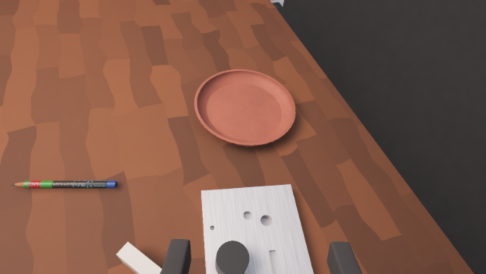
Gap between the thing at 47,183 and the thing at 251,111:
11.5 centimeters
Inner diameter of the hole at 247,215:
0.9 centimeters
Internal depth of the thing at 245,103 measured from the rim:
1.2 centimeters
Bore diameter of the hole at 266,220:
1.2 centimeters
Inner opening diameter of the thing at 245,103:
12.8 centimeters
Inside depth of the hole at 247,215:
0.6 centimeters
